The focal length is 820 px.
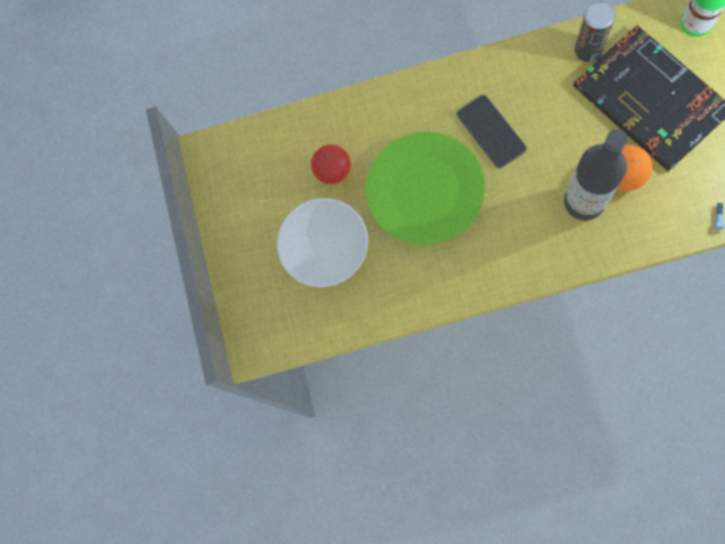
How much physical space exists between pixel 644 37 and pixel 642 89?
0.106 meters

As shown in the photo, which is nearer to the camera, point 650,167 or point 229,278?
point 650,167

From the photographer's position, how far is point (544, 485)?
90.73 inches

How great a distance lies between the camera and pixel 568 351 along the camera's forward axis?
2.382m

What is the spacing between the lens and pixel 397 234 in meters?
1.518

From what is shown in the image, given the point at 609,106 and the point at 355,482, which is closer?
the point at 609,106

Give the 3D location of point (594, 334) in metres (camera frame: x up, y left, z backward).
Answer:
(-0.181, -0.676, -2.385)

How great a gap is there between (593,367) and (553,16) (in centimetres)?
112.4

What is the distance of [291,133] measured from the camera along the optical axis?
5.274ft

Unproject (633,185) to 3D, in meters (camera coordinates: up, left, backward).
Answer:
(0.153, -0.481, -1.460)

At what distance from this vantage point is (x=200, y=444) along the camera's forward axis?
2.430 metres

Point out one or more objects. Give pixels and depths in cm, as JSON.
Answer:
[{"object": "book", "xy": [652, 97], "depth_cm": 152.7}, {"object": "bottle", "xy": [597, 178], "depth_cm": 131.4}, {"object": "phone", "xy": [491, 131], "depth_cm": 155.7}, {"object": "plate", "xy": [425, 188], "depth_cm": 154.9}]

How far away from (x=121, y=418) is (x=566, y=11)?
1.893 metres

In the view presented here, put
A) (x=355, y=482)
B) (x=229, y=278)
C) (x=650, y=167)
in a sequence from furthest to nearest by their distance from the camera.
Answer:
1. (x=355, y=482)
2. (x=229, y=278)
3. (x=650, y=167)

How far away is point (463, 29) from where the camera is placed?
8.685 ft

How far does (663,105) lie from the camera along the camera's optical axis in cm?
152.1

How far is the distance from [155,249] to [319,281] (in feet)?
4.021

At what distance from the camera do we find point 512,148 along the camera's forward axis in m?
1.544
